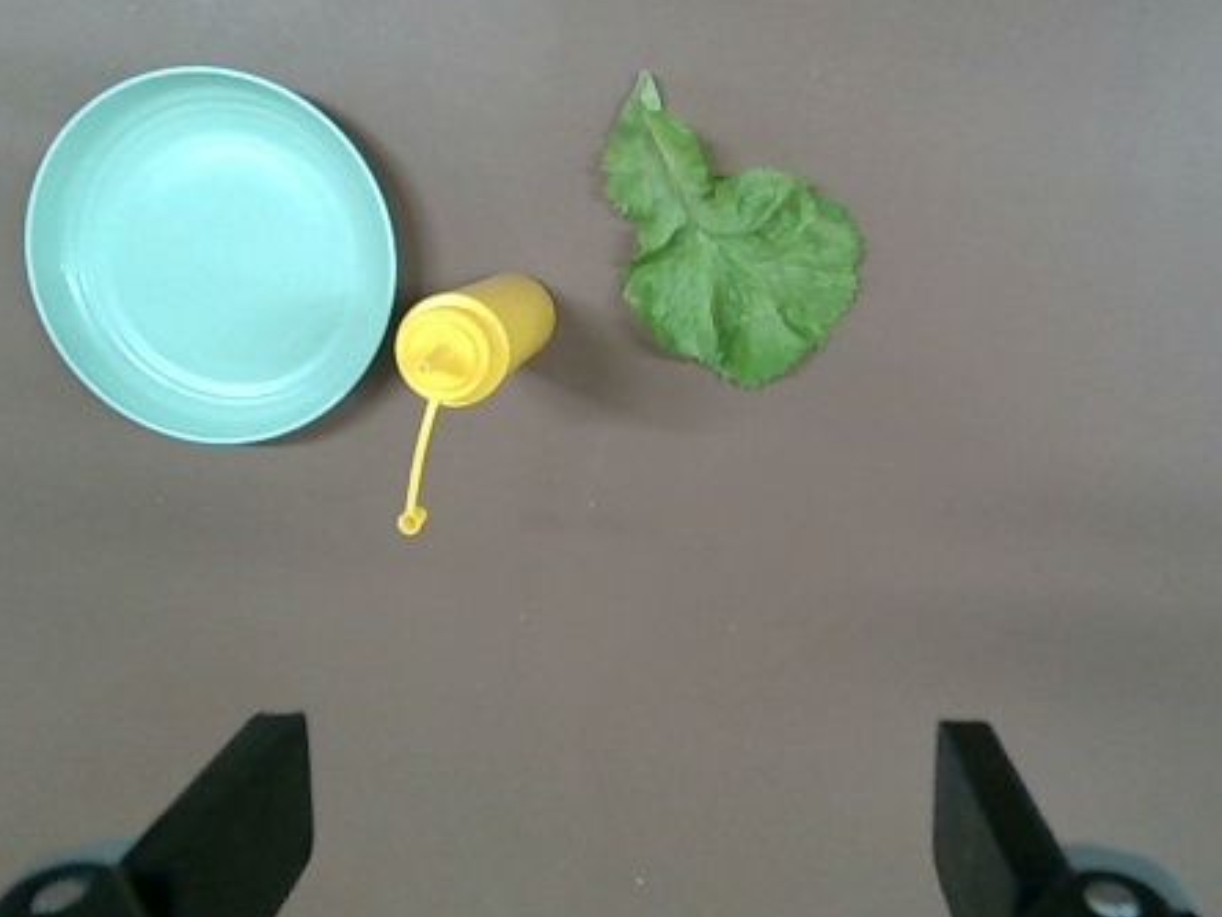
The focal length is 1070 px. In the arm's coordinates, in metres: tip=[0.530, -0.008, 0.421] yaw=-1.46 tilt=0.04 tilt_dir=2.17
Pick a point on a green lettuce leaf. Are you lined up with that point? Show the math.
Green lettuce leaf: at (741, 282)
Where the gripper would land: (704, 365)
Offset right in the picture ≈ 0.020 m
Offset up in the picture ≈ 0.044 m
Picture right, in the arm's axes = (cos(yaw), sin(yaw)) = (cos(-1.46), sin(-1.46)) = (0.111, -0.994)
Picture up, in the arm's axes = (-sin(yaw), cos(yaw)) = (0.994, 0.111)
Move = offset right × picture right + offset up × picture up = 0.020 × (0.111, -0.994) + 0.044 × (0.994, 0.111) = (0.046, -0.015) m
Target = tip + move = (0.530, -0.008) + (0.046, -0.015) = (0.576, -0.023) m
Distance to move = √(0.046² + (-0.015)²) = 0.048 m
Lined up (within 0.02 m)? 0.048 ≥ 0.02, so no
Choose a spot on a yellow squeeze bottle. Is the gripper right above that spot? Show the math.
Yellow squeeze bottle: at (472, 337)
Where the gripper would land: (704, 365)
Offset right in the picture ≈ -0.090 m
Offset up in the picture ≈ 0.032 m
Picture right, in the arm's axes = (cos(yaw), sin(yaw)) = (cos(-1.46), sin(-1.46)) = (0.111, -0.994)
Picture up, in the arm's axes = (-sin(yaw), cos(yaw)) = (0.994, 0.111)
Move = offset right × picture right + offset up × picture up = -0.090 × (0.111, -0.994) + 0.032 × (0.994, 0.111) = (0.022, 0.093) m
Target = tip + move = (0.530, -0.008) + (0.022, 0.093) = (0.552, 0.085) m
Distance to move = √(0.022² + 0.093²) = 0.096 m
Lined up (within 0.02 m)? 0.096 ≥ 0.02, so no
